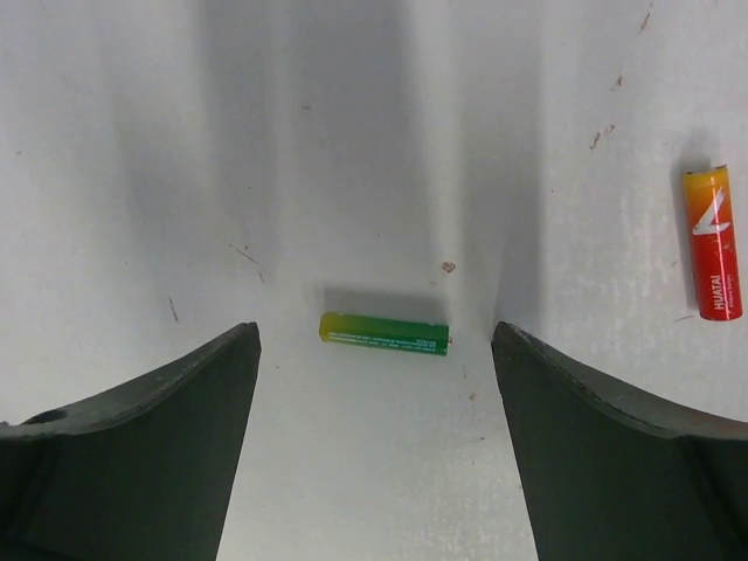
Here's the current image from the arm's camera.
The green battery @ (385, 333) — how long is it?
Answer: 45 mm
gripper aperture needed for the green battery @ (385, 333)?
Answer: 10 mm
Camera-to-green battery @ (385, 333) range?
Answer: 154 mm
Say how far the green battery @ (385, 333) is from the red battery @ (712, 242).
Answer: 98 mm
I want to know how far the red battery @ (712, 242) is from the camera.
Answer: 123 mm
